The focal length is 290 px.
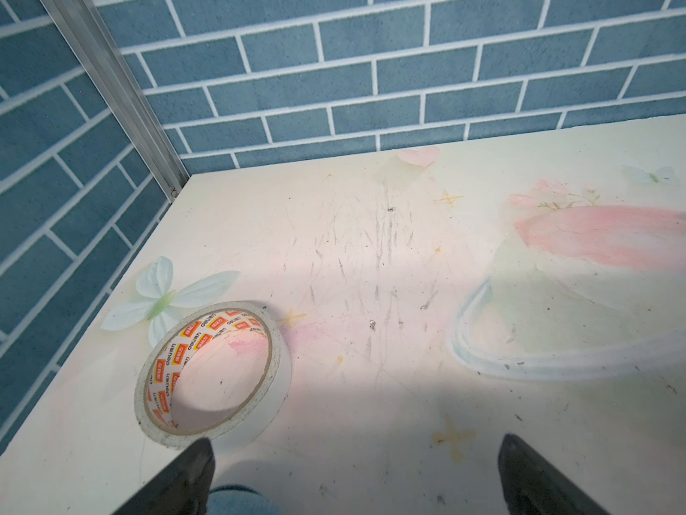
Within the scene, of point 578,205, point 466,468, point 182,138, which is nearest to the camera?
point 466,468

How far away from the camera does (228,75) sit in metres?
0.388

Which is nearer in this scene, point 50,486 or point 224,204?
point 50,486

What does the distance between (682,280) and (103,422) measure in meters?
0.418

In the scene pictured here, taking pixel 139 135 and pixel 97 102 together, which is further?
pixel 139 135

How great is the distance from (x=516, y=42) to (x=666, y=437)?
0.381m

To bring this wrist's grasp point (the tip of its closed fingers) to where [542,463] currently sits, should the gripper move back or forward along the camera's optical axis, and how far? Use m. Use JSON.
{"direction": "back", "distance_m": 0.019}

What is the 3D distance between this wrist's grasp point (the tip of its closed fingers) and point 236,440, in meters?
0.101

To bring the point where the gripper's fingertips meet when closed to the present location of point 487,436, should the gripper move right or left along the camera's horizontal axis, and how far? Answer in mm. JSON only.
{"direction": "right", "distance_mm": 78}

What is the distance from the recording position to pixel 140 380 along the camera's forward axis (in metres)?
0.184

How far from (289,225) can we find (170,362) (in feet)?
0.537

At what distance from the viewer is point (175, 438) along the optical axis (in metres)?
0.154

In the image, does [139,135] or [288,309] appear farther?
[139,135]

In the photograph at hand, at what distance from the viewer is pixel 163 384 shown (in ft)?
0.639

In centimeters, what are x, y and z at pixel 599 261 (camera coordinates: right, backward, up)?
(20.4, -22.1, -0.4)

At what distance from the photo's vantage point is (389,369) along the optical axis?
7.37 inches

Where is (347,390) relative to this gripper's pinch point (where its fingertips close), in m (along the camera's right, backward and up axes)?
(0.001, -0.092, -0.023)

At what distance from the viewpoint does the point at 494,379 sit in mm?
171

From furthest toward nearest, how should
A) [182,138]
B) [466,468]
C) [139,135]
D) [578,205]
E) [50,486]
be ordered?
[182,138] > [139,135] > [578,205] > [50,486] > [466,468]

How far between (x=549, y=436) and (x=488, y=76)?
0.379 metres

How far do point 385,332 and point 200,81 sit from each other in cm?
38.5

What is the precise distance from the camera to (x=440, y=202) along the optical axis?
30.3 centimetres

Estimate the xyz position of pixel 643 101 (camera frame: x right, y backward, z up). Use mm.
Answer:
(390, -376, 187)

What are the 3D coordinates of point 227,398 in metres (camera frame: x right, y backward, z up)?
(-0.077, -0.191, -0.089)

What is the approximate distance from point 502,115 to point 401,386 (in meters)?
0.380

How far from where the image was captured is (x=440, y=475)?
0.466 feet

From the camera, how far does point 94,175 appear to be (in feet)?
1.163
